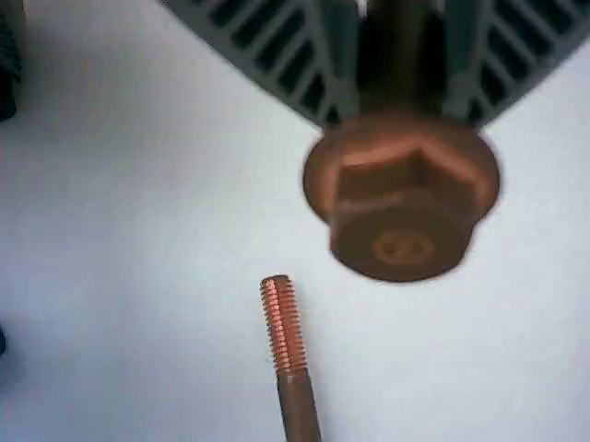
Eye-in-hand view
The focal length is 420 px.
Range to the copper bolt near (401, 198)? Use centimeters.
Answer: 6 centimeters.
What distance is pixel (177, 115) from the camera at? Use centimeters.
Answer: 25 centimeters.
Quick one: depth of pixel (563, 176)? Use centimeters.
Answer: 27 centimeters.
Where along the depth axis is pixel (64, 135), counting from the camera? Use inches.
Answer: 10 inches.
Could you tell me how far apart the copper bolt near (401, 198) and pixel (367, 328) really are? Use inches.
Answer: 9 inches.
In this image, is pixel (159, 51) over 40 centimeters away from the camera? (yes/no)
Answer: No.
